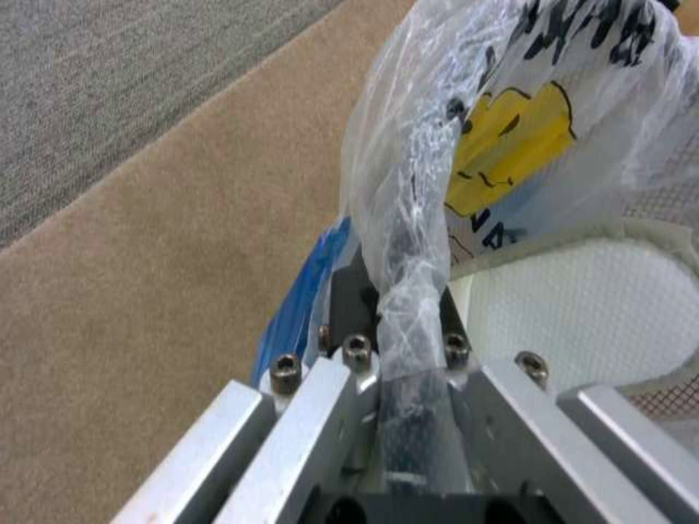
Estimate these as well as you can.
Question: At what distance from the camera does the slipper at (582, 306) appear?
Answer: around 19.0 centimeters

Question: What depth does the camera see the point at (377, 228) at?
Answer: around 11.3 centimeters

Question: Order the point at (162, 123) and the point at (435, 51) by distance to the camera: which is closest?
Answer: the point at (435, 51)

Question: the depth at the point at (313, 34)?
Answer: around 61.3 centimeters

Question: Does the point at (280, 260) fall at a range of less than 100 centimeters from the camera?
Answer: yes

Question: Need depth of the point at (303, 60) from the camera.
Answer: around 58.6 centimeters

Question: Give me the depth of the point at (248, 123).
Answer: around 51.7 centimeters

